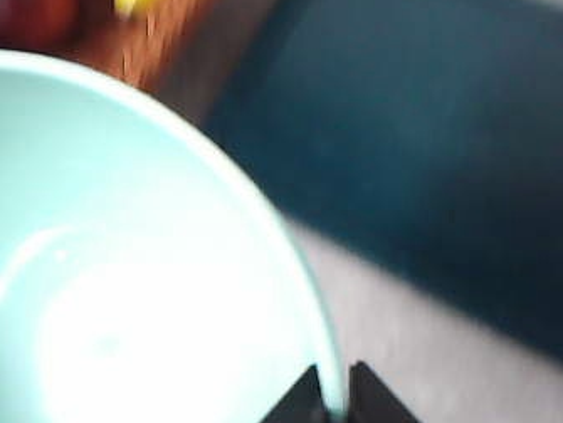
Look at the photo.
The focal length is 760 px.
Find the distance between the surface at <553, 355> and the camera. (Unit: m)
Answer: That's 0.322 metres.
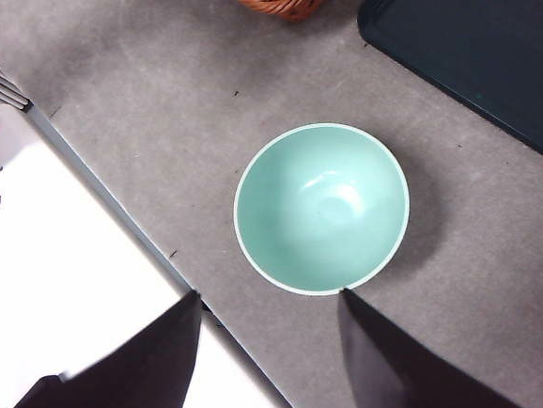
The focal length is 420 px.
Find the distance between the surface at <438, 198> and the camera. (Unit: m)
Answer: That's 0.318 metres.
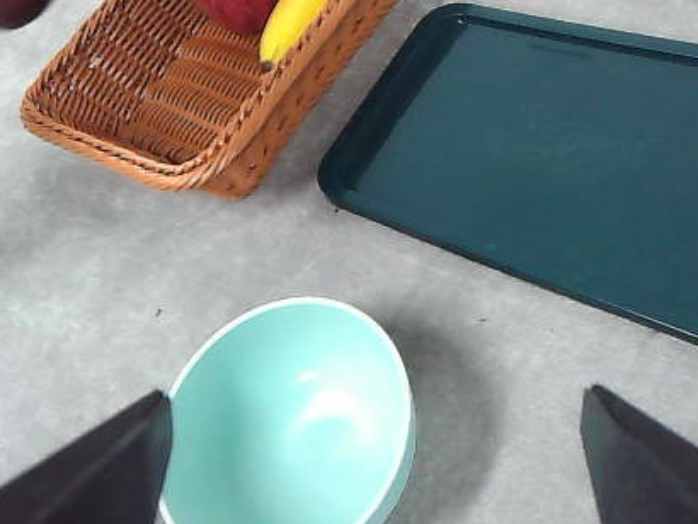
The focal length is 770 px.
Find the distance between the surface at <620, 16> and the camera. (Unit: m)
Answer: That's 0.447 metres.
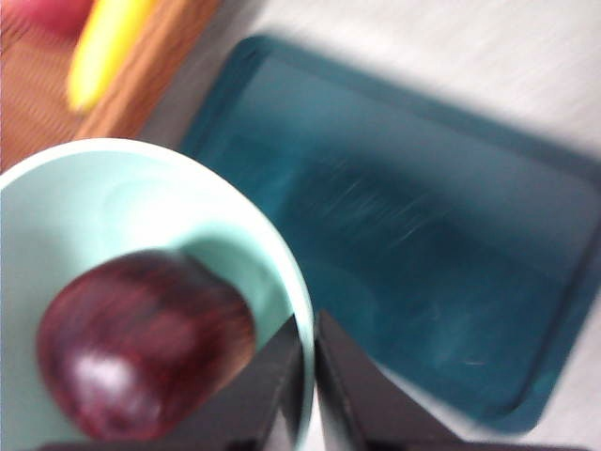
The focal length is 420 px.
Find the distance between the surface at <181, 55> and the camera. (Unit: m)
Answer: That's 0.302 metres.
